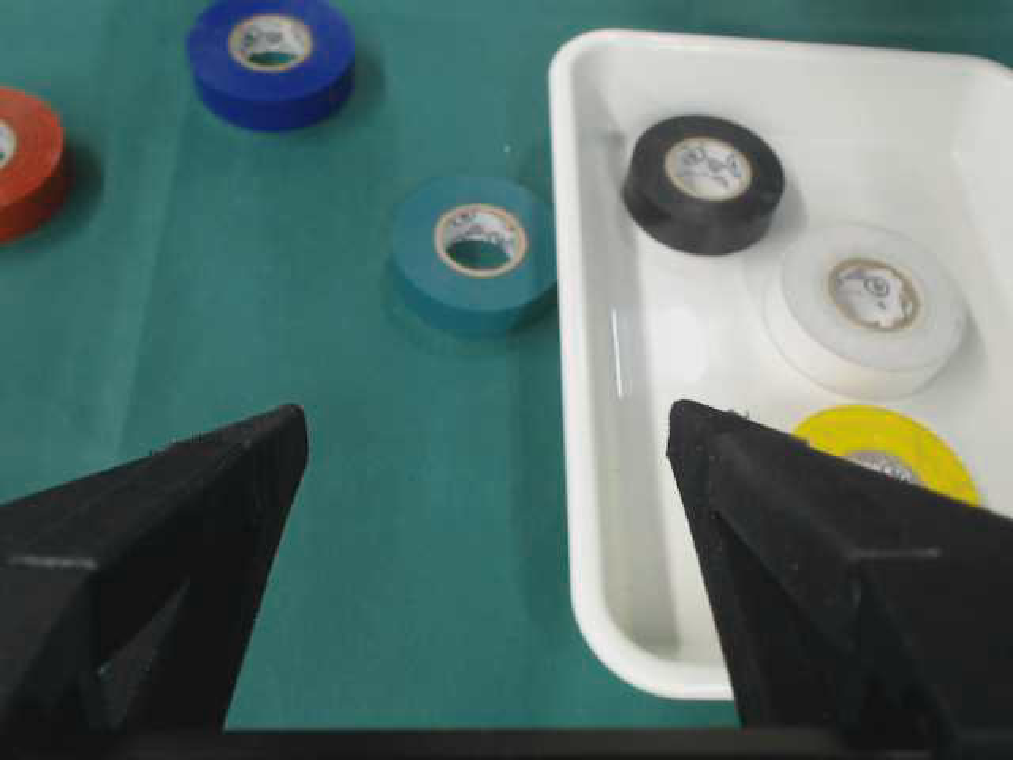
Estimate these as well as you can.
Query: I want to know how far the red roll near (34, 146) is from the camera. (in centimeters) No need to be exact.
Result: ~41cm
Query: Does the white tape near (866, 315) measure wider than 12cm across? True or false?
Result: False
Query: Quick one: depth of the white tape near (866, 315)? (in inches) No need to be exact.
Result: ~16in
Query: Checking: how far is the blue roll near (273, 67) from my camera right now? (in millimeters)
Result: ~441mm
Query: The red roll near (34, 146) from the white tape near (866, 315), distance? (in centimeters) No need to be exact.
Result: ~33cm
